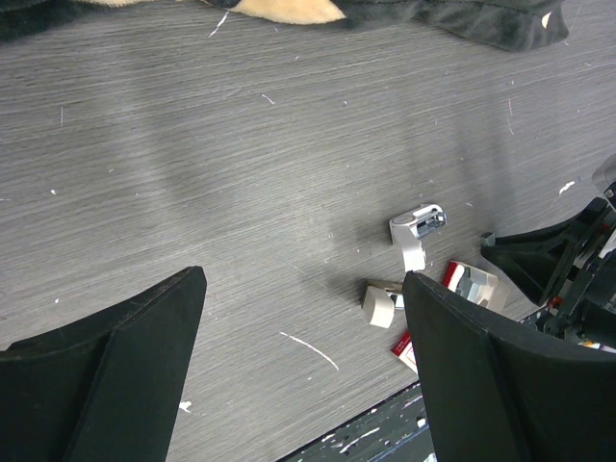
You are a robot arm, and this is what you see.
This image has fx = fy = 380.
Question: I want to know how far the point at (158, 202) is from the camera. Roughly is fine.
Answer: 0.27 metres

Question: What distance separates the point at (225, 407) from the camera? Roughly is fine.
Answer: 0.32 metres

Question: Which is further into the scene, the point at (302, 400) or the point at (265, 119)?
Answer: the point at (302, 400)

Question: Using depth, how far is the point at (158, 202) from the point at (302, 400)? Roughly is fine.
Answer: 0.22 metres

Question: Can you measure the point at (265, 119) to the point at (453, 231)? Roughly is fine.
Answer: 0.23 metres

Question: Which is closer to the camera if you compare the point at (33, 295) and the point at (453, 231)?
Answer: the point at (33, 295)

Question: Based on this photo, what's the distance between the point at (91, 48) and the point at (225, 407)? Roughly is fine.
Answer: 0.29 metres

